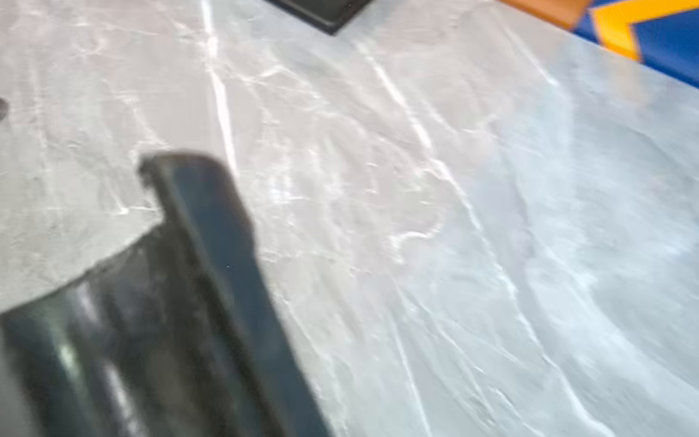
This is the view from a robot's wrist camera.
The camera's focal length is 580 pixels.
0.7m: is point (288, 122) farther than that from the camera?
no
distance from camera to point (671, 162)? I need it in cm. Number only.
45.3
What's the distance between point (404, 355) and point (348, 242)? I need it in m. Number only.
0.064
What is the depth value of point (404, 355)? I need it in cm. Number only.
30.3
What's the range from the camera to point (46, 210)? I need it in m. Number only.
0.284
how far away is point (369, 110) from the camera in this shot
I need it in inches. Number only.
16.0
